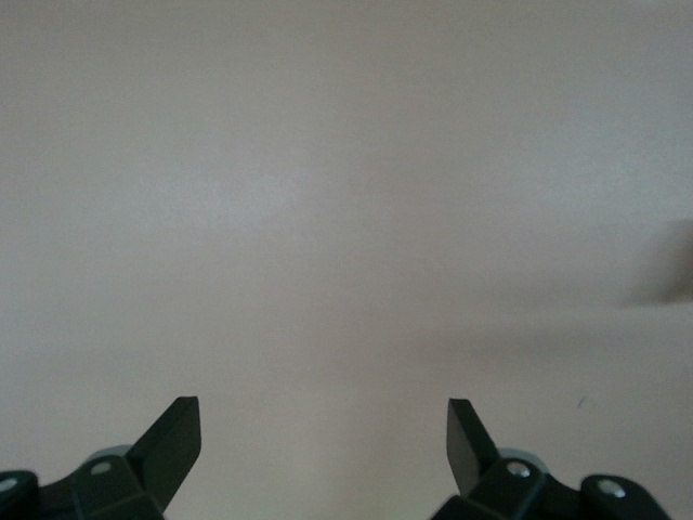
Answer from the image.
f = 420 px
Question: Quick one: depth of the surface at (469, 37), in centimeters? Just the number.
Answer: 59.6

Question: is the surface at (201, 375) further away than 130 cm from cam
(yes/no)
Answer: No

Question: How much distance separates the camera from the surface at (221, 442), in centimeters? Just the number.
Answer: 66.4

